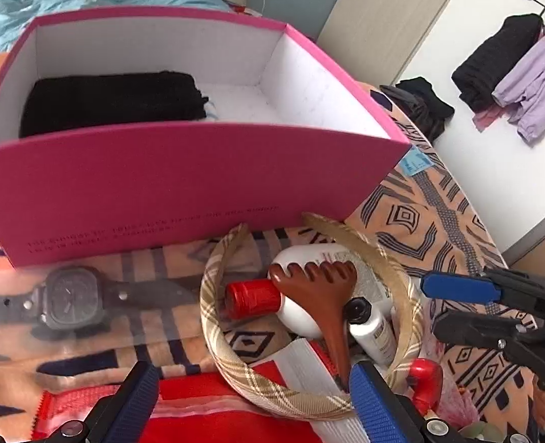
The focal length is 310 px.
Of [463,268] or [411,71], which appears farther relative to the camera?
[411,71]

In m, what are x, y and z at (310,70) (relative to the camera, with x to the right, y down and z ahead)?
(0.043, -0.170, 0.317)

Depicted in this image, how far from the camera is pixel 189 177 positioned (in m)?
0.167

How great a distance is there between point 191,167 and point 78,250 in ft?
0.300

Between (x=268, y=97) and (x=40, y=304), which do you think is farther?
(x=268, y=97)

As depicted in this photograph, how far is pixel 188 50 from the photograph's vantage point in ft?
1.050

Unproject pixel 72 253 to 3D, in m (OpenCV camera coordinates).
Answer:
(-0.127, 0.015, 0.169)

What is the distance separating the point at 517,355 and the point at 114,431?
18.0 cm

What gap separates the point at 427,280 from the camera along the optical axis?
0.186m

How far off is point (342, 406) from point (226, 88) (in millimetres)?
376

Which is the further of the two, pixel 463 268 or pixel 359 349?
pixel 463 268

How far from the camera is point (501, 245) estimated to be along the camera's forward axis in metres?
1.242

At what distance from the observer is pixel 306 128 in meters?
0.172

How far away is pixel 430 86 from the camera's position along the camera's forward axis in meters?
1.485

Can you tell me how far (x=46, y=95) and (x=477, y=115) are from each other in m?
1.683

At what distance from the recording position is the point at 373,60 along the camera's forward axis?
71.36 inches

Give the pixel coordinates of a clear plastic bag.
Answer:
(25, 311)

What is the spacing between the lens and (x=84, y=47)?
25.1 centimetres
